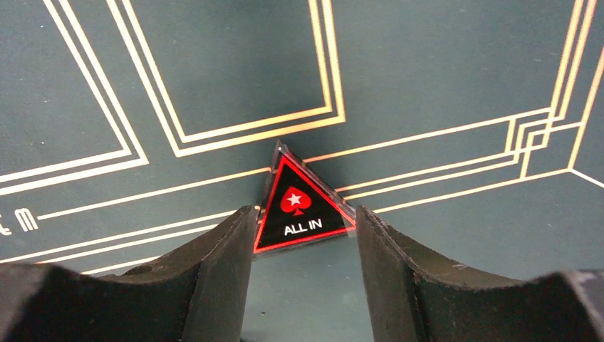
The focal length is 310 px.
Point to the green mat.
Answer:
[441,64]

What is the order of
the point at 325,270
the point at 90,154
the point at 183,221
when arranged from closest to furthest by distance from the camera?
the point at 90,154 < the point at 183,221 < the point at 325,270

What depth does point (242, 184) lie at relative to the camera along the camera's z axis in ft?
0.497

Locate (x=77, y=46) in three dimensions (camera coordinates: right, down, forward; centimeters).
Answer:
(-8.6, -4.8, 11.4)

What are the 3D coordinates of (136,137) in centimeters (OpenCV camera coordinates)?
(-7.5, -1.6, 13.4)

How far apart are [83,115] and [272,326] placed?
0.548ft

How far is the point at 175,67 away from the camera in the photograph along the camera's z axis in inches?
4.79

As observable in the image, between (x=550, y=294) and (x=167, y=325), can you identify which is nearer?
(x=550, y=294)

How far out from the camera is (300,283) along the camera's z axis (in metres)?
0.191

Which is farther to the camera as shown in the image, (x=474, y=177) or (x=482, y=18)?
(x=474, y=177)

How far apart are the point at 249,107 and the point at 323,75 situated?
0.113 ft

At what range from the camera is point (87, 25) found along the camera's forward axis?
0.365ft

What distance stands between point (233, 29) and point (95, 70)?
2.22 inches

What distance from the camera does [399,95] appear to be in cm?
13.7

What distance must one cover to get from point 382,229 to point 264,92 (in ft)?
0.240

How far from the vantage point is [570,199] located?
181 millimetres

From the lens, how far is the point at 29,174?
137mm

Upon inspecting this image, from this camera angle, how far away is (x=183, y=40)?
0.385 ft
